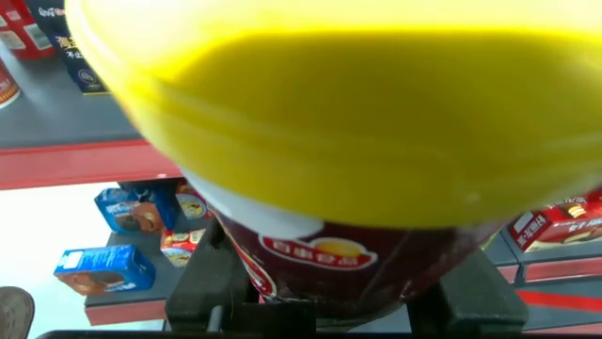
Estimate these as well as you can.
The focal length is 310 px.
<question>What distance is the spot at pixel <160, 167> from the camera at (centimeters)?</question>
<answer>Around 30.0 cm.</answer>
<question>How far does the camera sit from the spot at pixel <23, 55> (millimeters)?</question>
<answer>Around 378 mm.</answer>
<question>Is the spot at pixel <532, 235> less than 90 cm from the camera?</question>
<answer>Yes.</answer>
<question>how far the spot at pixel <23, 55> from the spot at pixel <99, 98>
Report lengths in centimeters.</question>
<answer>Around 14.7 cm.</answer>
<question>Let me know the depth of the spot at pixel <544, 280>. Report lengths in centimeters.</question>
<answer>Around 66.6 cm.</answer>
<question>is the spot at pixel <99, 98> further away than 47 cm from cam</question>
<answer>No.</answer>
